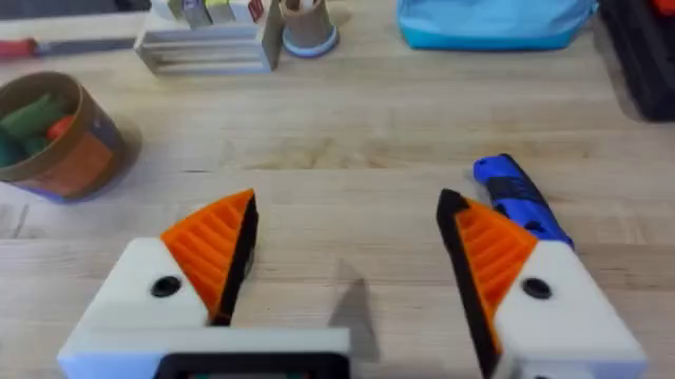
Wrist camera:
Question: How far apart, point to point, are the surface at (x=25, y=301) and the blue screwdriver near (x=519, y=200), in m? Digits only.
Answer: 0.537

Question: closer one? the surface at (x=553, y=51) / the blue screwdriver near (x=519, y=200)
Answer: blue screwdriver near (x=519, y=200)

Question: Where along the depth axis is the surface at (x=188, y=100), counting from the camera, in m? Digits only.
Answer: 0.539

Question: distance from camera to the surface at (x=283, y=238), in m? Digits only.
Answer: 0.426

Question: Work out how far the surface at (x=188, y=100) is from the surface at (x=553, y=51). Answer in m. Digits only.
Answer: 0.498

Question: What depth would a depth sensor at the camera report for the surface at (x=609, y=263), in m? Digits only.
Answer: 0.375

